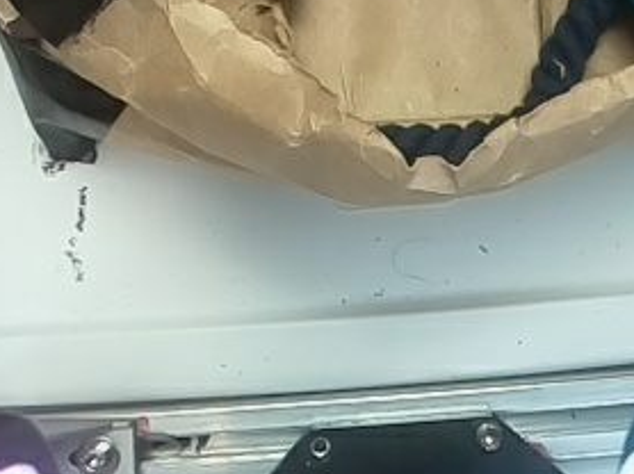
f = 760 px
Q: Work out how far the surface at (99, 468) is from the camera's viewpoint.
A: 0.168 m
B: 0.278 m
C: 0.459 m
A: B
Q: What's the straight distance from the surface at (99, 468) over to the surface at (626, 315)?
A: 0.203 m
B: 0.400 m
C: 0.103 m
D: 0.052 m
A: A
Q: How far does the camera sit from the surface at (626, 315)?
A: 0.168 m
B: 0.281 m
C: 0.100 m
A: B
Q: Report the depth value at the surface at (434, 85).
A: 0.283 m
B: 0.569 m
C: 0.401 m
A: A
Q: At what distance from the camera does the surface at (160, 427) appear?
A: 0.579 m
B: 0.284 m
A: B
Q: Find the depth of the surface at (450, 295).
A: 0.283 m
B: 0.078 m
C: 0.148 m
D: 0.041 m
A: A
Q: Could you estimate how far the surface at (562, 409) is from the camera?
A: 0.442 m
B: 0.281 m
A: B
